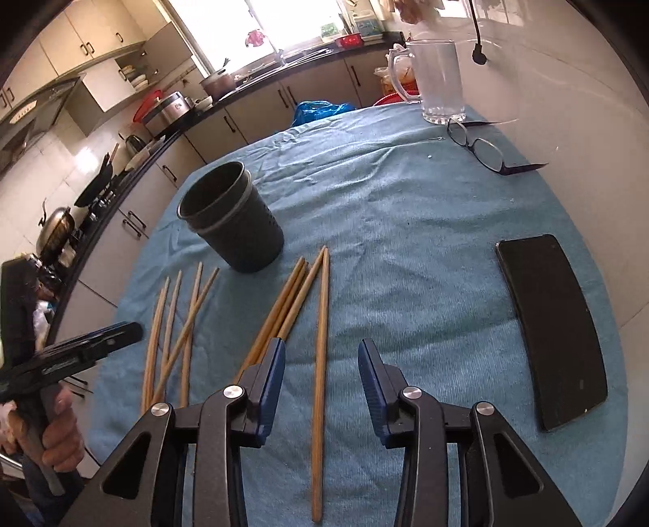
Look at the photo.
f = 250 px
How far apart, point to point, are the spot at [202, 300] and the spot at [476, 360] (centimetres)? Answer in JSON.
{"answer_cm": 28.6}
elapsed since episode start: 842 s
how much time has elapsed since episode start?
842 s
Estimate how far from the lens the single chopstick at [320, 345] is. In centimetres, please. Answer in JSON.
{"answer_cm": 19.2}
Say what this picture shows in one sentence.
A wrist or gripper camera view of a kitchen table with a blue cloth, holding wooden chopsticks, a dark grey cup, a glass mug, eyeglasses and a black phone.
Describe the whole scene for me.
A table covered in a blue cloth sits in a kitchen, with loose wooden sticks, a dark cup, a clear mug, glasses and a black phone on it. Black gripper jaws reach in from the bottom edge, and a hand is visible at the lower left. Behind the table are light cabinets, a dark countertop with pots, and a bright window.
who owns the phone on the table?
Can't tell from the photo.
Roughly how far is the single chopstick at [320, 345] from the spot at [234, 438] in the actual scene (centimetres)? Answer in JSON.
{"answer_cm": 13.3}
